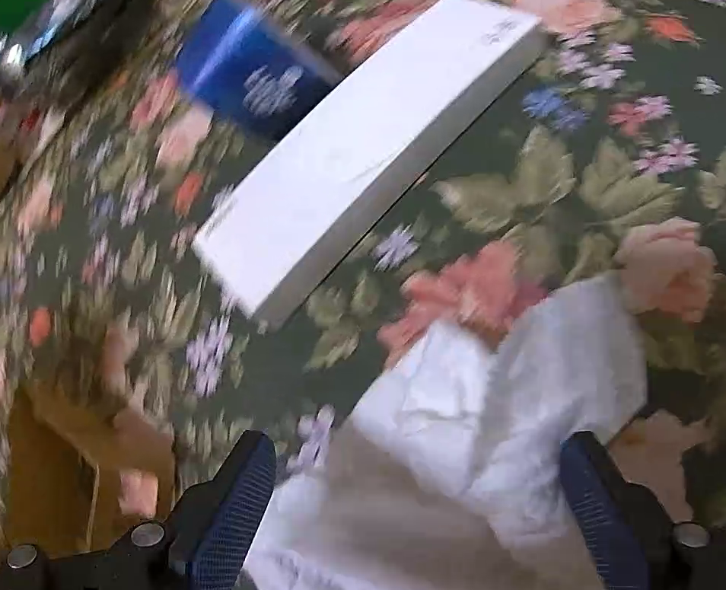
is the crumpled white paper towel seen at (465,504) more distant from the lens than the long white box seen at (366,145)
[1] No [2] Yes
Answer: [1]
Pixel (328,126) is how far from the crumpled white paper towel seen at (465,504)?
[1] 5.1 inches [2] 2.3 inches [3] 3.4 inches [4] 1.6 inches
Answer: [1]
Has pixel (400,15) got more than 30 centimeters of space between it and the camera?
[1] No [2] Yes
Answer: [1]
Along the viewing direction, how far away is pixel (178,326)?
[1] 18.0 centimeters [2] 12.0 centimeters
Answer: [1]
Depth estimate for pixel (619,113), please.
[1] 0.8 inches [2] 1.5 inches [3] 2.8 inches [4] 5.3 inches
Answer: [4]
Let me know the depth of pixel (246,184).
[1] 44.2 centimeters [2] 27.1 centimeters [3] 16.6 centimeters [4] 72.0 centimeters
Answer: [3]
